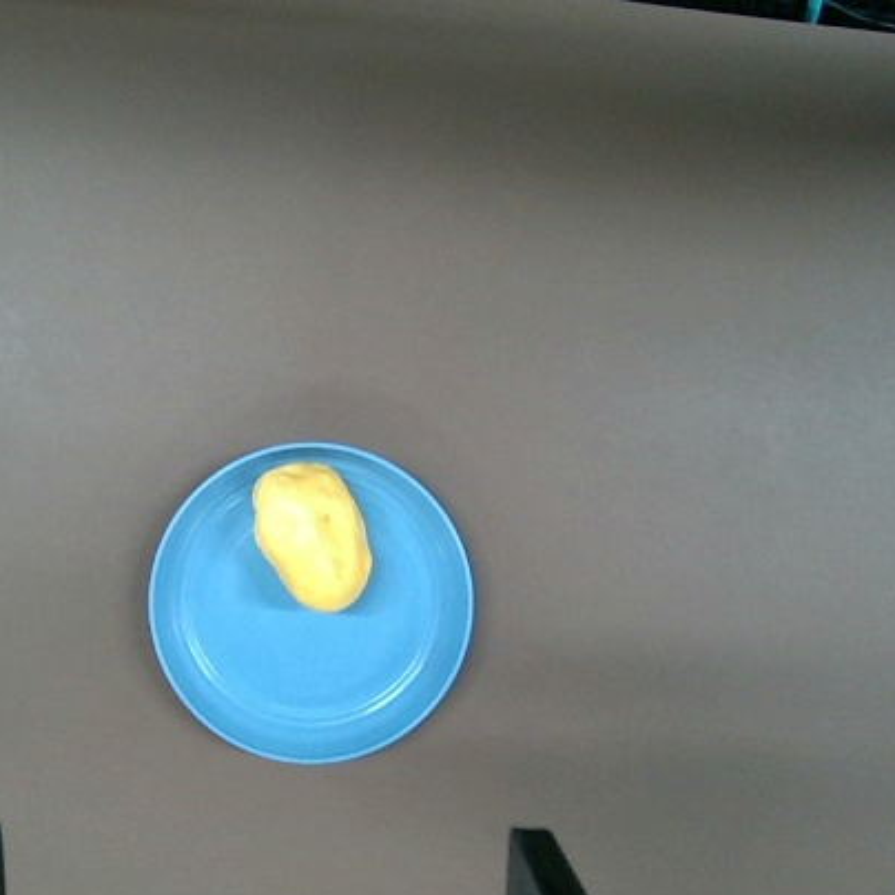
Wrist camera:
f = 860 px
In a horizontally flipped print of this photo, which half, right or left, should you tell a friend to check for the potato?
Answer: right
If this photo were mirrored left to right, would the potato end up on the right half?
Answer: yes
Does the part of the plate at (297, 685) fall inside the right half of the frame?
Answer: no
